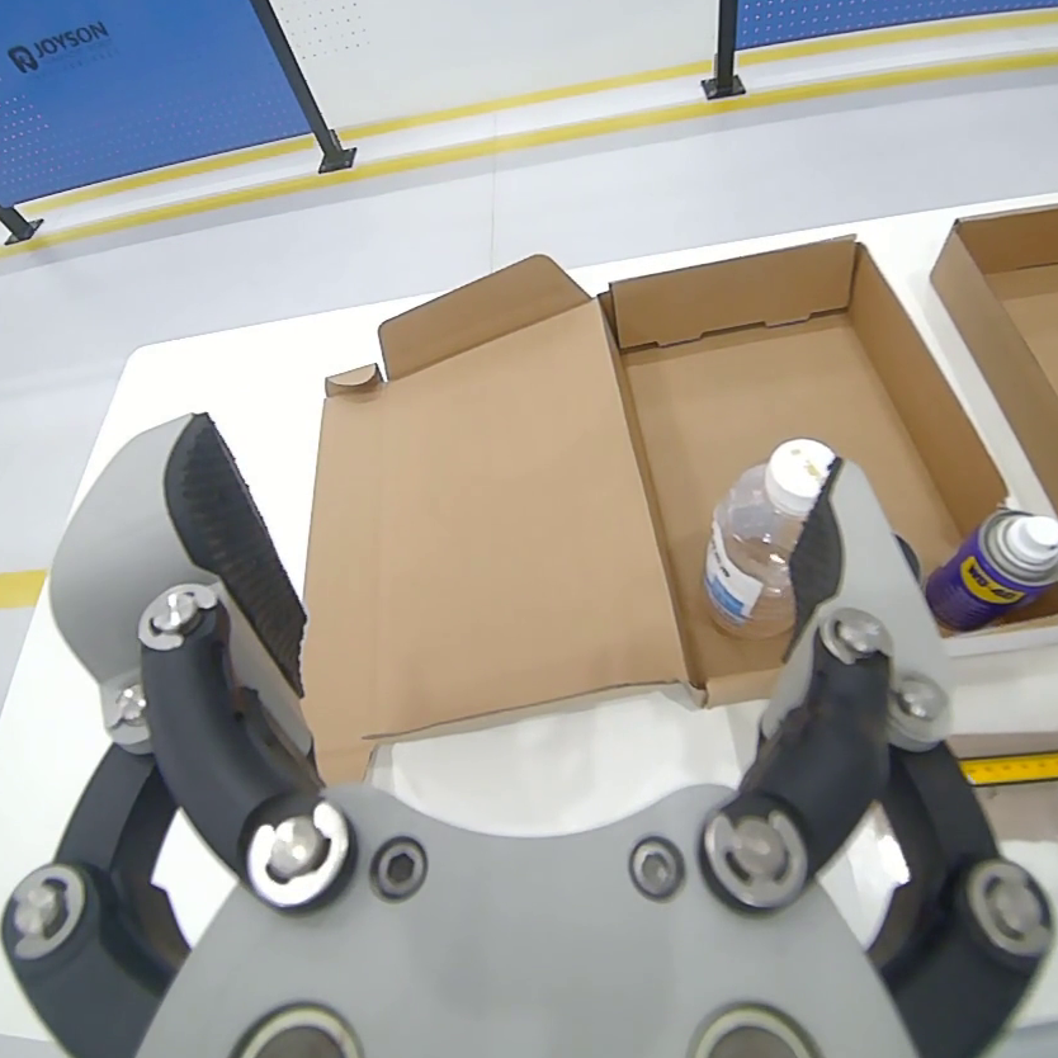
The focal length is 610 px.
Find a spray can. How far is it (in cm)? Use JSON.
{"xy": [1012, 558], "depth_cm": 30.7}
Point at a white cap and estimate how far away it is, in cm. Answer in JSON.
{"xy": [798, 470], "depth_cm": 26.7}
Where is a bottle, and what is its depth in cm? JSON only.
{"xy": [759, 520], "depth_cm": 29.4}
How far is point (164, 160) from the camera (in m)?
2.34
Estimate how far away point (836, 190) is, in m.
1.82
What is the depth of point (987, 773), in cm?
33.3
